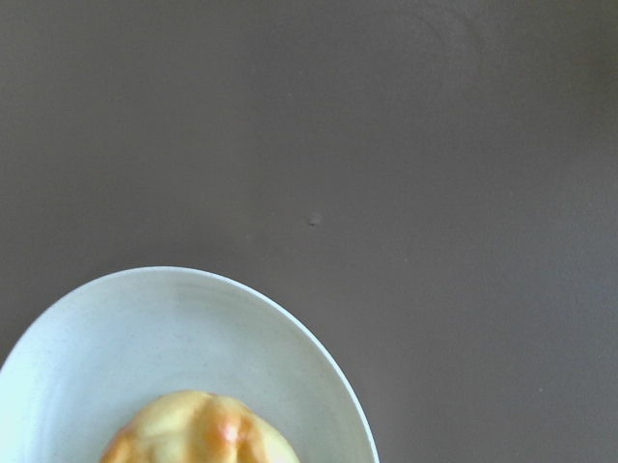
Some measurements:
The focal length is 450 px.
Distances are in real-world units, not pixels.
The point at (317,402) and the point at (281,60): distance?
About 174 mm
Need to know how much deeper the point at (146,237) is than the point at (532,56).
About 35 mm
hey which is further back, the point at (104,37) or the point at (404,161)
The point at (104,37)
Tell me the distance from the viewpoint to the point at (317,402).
About 213 mm
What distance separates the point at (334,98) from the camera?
About 227 mm
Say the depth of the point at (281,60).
About 234 mm
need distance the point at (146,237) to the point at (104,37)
About 121 mm
